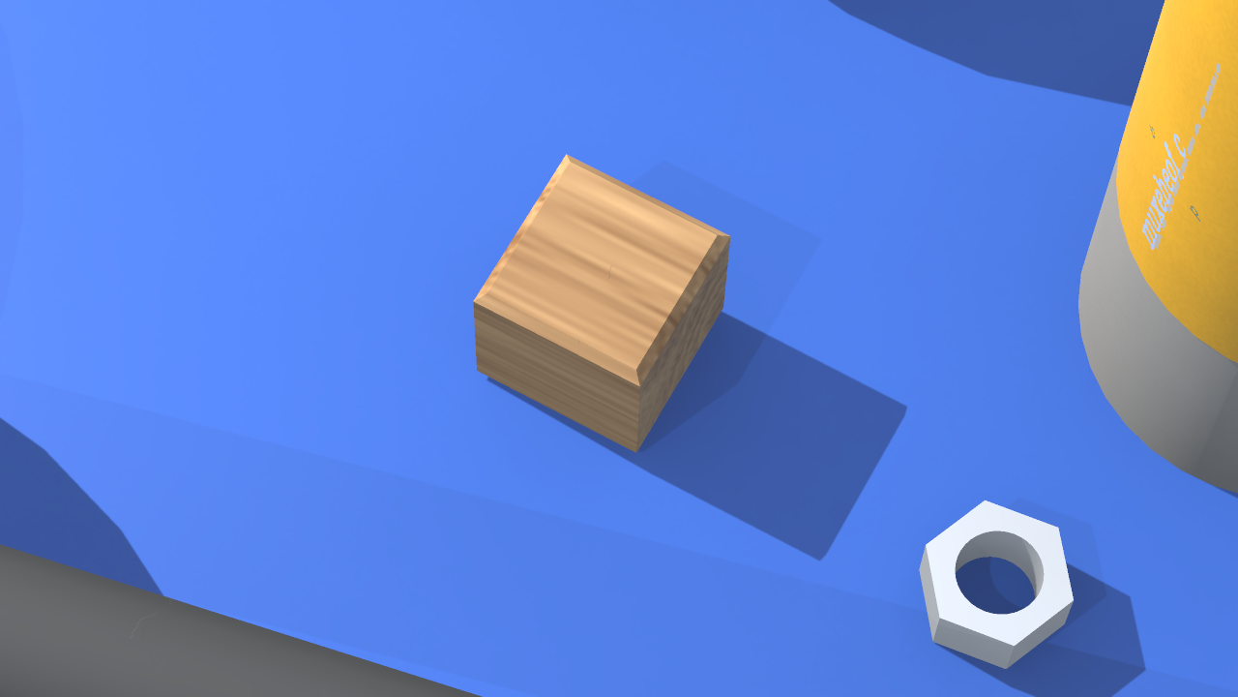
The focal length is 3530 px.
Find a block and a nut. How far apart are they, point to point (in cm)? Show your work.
Block: at (601, 302), depth: about 49.8 cm
Nut: at (1013, 546), depth: about 50.6 cm
Offset across the image: about 6.9 cm
Depth offset = 50.6 - 49.8 = 0.8 cm
Total distance = sqrt(offset across the image^2 + depth offset^2) = sqrt(6.9^2 + 0.8^2) = 6.9 cm
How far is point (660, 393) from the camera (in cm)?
51.1
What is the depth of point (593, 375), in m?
0.499
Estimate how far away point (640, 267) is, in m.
0.500
